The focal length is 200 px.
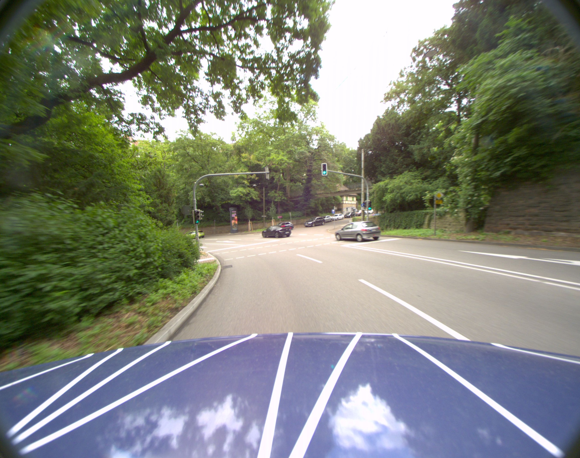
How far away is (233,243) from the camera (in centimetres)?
2456

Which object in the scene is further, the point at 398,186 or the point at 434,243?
the point at 398,186

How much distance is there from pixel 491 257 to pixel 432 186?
11.7m

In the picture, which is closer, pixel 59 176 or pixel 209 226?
pixel 59 176

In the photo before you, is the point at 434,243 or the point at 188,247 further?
the point at 434,243

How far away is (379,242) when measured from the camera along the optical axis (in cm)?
1358

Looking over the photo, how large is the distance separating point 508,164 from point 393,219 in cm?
955

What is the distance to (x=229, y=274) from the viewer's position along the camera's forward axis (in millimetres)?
8426

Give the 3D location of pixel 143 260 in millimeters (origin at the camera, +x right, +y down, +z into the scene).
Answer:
(-3183, 621, 4387)

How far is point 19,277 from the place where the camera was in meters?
2.61

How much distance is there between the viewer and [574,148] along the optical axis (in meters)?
8.04

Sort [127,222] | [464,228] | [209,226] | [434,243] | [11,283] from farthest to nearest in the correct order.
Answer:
1. [209,226]
2. [464,228]
3. [434,243]
4. [127,222]
5. [11,283]

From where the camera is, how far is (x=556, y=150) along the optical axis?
8304mm

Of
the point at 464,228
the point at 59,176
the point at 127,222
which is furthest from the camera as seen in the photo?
the point at 464,228

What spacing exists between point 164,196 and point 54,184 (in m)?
11.2

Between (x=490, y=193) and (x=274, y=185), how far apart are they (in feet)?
125

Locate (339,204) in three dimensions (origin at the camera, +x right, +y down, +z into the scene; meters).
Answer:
(13.83, -7.76, 58.12)

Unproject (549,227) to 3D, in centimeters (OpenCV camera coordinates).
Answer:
(1089, -15, 858)

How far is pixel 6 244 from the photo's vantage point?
2.44 metres

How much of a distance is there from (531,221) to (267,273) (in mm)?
11958

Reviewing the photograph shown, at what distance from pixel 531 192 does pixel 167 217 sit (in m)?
22.4

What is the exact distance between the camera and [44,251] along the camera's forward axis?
116 inches

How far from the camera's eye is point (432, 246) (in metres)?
10.7
